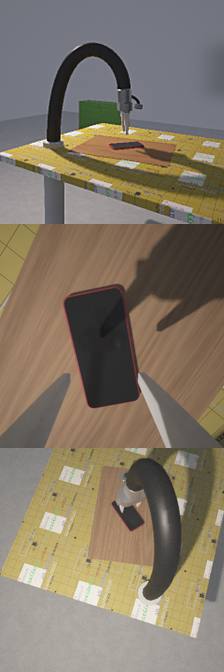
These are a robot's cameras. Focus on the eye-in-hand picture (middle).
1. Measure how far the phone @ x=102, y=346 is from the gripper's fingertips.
2.1 in
